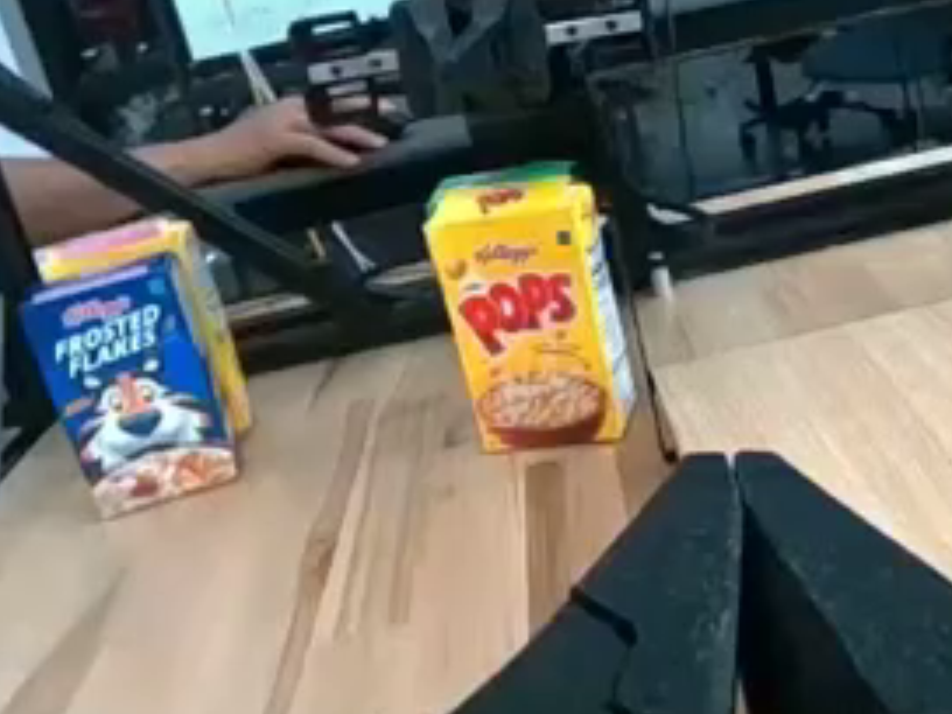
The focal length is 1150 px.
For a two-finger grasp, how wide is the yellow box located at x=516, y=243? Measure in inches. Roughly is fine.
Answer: 3 in
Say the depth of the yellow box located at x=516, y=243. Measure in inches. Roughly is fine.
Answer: 21 in
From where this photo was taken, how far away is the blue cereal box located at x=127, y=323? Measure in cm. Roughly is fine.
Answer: 57 cm
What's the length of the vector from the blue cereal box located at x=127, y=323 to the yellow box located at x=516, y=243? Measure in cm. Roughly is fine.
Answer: 21 cm
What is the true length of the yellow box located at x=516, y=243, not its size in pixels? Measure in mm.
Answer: 133 mm
